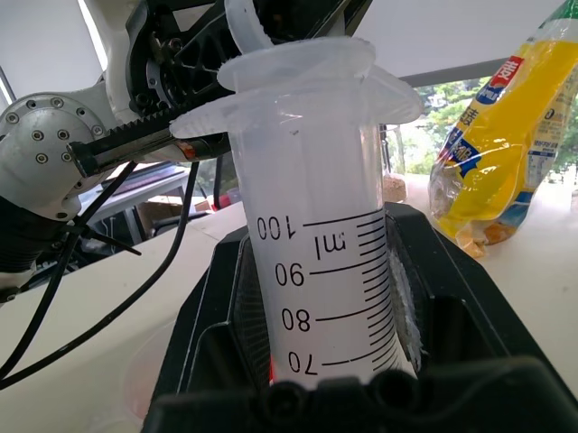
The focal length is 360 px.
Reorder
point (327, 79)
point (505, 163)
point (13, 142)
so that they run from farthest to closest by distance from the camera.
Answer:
1. point (505, 163)
2. point (13, 142)
3. point (327, 79)

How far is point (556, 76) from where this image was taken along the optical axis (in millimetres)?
301

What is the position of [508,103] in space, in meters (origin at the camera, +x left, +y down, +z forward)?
(-0.210, -0.106, 0.332)

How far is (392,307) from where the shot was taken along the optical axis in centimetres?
8.3

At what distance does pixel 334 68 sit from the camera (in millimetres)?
69

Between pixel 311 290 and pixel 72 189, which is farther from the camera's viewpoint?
pixel 72 189

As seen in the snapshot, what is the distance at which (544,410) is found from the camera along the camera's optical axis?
0.168 feet

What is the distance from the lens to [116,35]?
5.30 inches

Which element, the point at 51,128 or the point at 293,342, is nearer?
the point at 293,342

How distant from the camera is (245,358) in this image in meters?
0.064

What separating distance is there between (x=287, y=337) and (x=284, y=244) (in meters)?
0.022

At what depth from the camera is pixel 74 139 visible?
0.185 m

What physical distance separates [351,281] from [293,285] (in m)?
0.012

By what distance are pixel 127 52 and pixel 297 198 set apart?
0.105 metres

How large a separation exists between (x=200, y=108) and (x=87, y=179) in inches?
6.41

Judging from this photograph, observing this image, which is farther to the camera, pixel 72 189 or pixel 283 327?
pixel 72 189

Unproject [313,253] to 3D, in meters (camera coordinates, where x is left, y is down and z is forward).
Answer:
(-0.006, 0.008, 0.073)

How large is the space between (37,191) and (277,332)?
17.6 centimetres

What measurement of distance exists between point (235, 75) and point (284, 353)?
62 mm

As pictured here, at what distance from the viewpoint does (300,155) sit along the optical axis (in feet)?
0.234

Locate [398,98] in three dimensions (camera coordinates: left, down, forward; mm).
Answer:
(-24, -25, 75)

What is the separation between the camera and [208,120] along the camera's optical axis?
0.078m

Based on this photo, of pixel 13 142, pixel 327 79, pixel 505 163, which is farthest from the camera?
pixel 505 163
